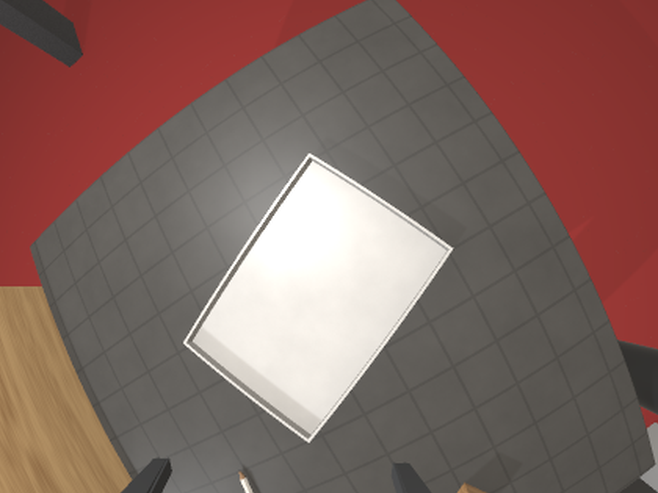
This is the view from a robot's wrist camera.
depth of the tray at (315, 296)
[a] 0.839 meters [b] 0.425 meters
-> [b]
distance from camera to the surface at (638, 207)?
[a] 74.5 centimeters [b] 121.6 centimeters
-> [b]
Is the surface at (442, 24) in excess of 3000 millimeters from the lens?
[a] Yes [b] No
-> [b]
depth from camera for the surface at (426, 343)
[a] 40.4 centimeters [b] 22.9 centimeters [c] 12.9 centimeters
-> [a]
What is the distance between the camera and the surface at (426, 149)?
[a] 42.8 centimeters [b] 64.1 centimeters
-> [a]
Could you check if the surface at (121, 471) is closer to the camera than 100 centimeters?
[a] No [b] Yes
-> [b]
